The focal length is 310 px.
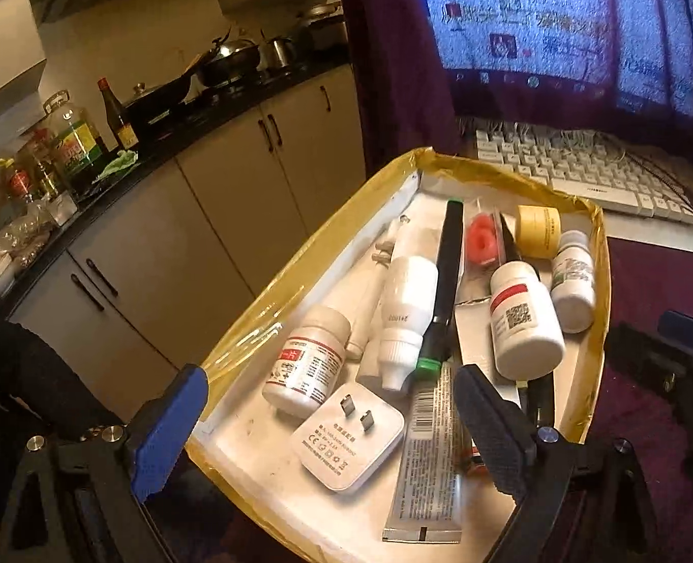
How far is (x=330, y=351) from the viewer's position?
16.9cm

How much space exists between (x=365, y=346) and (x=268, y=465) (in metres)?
0.094

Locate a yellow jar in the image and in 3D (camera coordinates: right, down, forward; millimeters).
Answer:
[539, 231], at (136, -34, 188)

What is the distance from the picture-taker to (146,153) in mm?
665

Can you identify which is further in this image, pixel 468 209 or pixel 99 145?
pixel 99 145

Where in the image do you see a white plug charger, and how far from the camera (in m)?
(349, 439), 0.135 m

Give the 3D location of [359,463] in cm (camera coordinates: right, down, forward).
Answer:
(0.7, 8.3, 12.6)

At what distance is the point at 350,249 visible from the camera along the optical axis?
240 mm

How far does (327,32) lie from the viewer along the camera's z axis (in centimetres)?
132.8

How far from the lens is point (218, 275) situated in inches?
37.06

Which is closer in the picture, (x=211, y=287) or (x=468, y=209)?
(x=468, y=209)

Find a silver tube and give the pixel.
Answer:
[427,470]

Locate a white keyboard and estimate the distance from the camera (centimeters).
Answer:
(579, 171), 25.0 centimeters

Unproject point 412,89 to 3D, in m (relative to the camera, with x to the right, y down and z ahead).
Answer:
(0.065, -0.180, 0.248)

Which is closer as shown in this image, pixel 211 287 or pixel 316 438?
pixel 316 438

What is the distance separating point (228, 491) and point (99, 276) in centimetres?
72.9

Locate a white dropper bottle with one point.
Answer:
(404,318)

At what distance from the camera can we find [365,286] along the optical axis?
9.47 inches

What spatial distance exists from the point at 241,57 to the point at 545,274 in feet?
4.276

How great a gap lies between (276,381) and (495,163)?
293 millimetres

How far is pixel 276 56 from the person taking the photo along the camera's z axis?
1259 millimetres

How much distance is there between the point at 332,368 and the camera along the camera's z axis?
16.5 cm

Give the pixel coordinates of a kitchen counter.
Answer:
[71,190]
